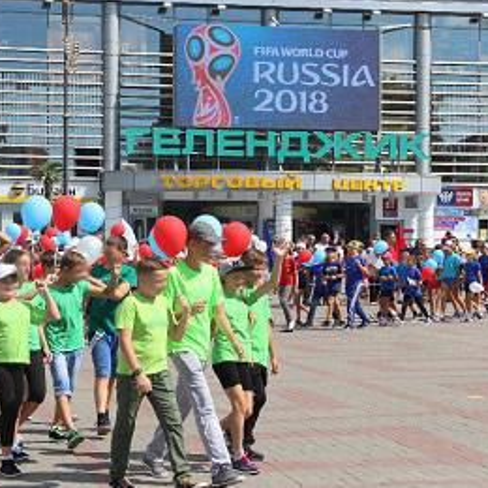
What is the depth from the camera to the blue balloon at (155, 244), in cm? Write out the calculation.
Edge pixels: (149, 233), (167, 259)
Physical span across the view ~ 22.5 cm
Span in the image = sqrt((167 - 149)**2 + (259 - 233)**2) = 32 px
Focal length ~ 1230 px
Distance from the camera = focal length * physical span / span in the image = 1230 * 22.5 / 32 = 864.8 cm
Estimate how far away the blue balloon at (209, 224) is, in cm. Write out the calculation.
Edge pixels: (193, 219), (222, 234)
Physical span across the view ~ 22.8 cm
Span in the image = sqrt((222 - 193)**2 + (234 - 219)**2) = 33 px
Distance from the camera = focal length * physical span / span in the image = 1230 * 22.8 / 33 = 849.8 cm
